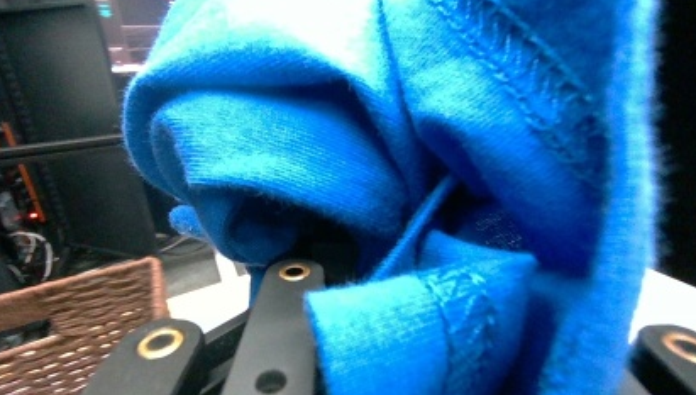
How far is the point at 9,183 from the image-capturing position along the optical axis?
1491 millimetres

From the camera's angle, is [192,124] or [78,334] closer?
[192,124]

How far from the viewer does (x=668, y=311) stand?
402mm

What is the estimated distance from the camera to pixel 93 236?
59.10 inches

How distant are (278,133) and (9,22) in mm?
1643

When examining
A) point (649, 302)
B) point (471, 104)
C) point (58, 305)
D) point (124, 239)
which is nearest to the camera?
point (471, 104)

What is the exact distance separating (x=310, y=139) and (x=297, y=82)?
0.012m

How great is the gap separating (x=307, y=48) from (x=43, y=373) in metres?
0.394

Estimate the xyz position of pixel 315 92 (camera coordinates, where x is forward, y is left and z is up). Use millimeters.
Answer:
(76, 7, 22)

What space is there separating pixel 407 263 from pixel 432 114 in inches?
1.27

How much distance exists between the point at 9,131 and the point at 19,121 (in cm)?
4.9

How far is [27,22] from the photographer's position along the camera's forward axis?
3.849 feet

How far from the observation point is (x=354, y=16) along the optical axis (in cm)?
7.7

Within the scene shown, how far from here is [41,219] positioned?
58.96 inches

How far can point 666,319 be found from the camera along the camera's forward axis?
38.9 cm

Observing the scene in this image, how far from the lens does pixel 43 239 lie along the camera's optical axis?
1.419 metres

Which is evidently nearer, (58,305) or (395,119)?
(395,119)

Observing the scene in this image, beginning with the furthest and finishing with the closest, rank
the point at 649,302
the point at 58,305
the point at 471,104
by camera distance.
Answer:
the point at 649,302
the point at 58,305
the point at 471,104

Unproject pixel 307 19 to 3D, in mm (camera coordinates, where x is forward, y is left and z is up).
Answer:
(76, 8, 37)

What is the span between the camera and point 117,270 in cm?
31.7

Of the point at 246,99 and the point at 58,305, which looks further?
the point at 58,305

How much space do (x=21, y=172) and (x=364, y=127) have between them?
1.952 metres

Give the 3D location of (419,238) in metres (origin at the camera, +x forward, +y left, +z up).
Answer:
(0.080, -0.015, -0.009)
